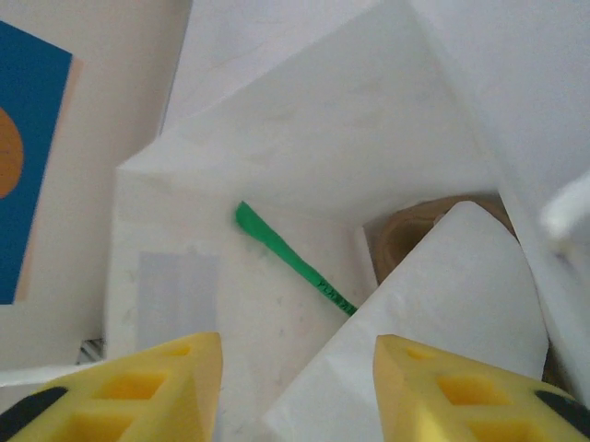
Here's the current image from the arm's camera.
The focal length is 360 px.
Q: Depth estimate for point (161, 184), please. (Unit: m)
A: About 0.159 metres.
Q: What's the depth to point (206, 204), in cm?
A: About 17.7 centimetres.
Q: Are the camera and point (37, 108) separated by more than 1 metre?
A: No.
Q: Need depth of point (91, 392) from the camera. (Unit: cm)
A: About 6.3 centimetres.
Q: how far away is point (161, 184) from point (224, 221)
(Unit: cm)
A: About 3.8 centimetres.
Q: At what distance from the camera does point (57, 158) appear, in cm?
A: About 58.6 centimetres.
